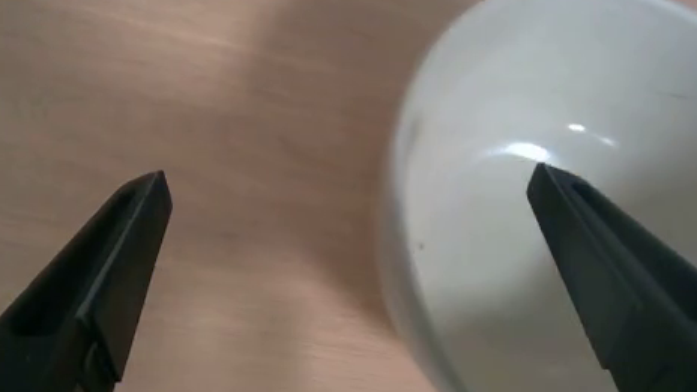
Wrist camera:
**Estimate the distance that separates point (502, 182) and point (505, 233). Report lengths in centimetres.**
The vector from point (502, 182) to point (505, 233) has a length of 1.7 cm.

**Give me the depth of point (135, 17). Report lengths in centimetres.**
The camera sees point (135, 17) at a depth of 15.9 cm.

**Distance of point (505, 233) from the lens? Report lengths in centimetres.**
Point (505, 233) is at a depth of 17.0 cm.

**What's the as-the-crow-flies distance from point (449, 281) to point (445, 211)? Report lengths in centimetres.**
Taking depth into account, point (449, 281) and point (445, 211) are 2.3 cm apart.

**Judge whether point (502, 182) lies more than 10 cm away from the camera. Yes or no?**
yes

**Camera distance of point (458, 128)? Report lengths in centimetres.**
In this image, the depth of point (458, 128) is roughly 16.1 cm.

